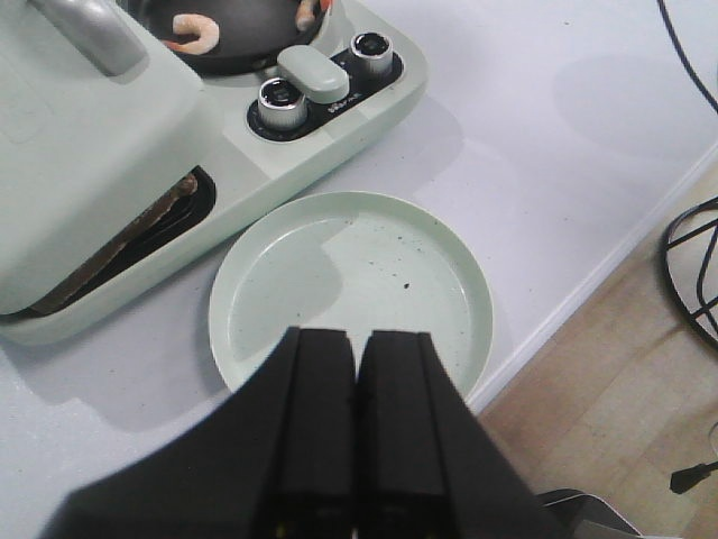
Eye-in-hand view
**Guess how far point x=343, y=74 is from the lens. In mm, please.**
361

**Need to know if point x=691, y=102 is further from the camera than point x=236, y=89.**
yes

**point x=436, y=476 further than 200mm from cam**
no

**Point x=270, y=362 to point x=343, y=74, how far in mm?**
295

